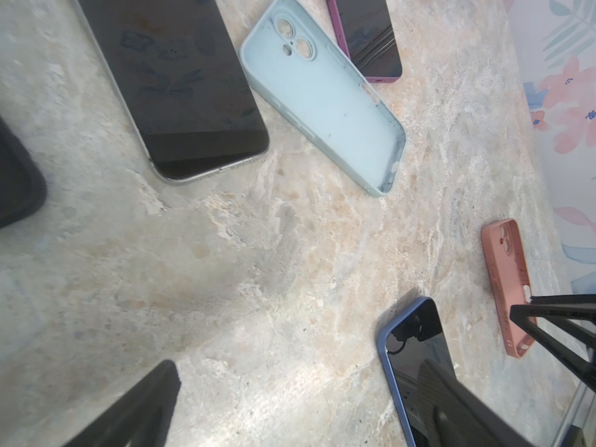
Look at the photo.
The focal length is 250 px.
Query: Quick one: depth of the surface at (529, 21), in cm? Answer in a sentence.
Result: In camera coordinates, the surface at (529, 21) has a depth of 46.3 cm.
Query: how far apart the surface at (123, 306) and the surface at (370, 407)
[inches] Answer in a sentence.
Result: Going straight from the surface at (123, 306) to the surface at (370, 407) covers 7.0 in.
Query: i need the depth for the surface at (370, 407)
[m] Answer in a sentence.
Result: Measured from the camera, the surface at (370, 407) is 0.184 m away.
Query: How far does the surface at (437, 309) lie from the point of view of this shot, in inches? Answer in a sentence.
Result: The surface at (437, 309) lies at roughly 9.4 in from the camera.
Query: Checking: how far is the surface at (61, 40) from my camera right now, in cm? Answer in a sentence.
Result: The surface at (61, 40) lies at roughly 12.1 cm from the camera.
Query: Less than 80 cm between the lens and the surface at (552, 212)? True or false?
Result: true
